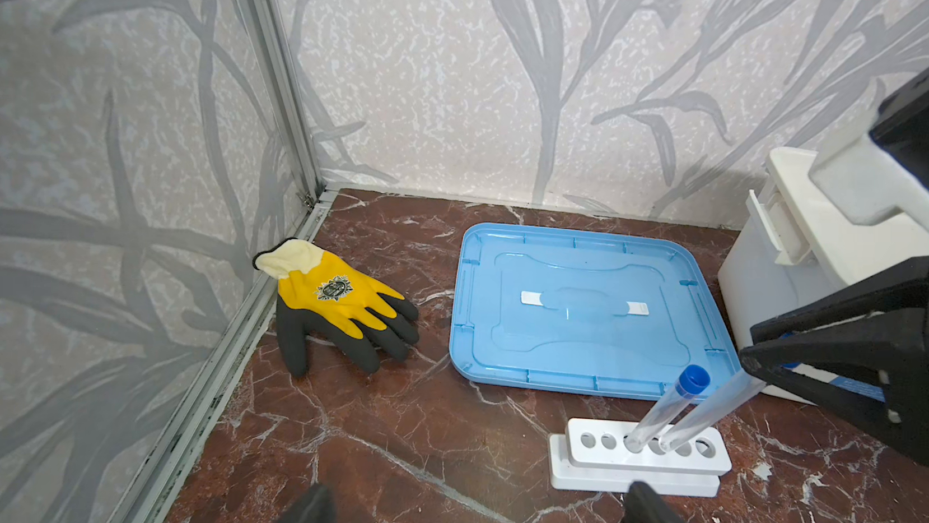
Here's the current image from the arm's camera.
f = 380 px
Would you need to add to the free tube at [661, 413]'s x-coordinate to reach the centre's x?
no

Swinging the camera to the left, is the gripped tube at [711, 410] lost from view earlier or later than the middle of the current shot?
earlier

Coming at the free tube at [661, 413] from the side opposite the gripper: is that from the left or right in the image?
right

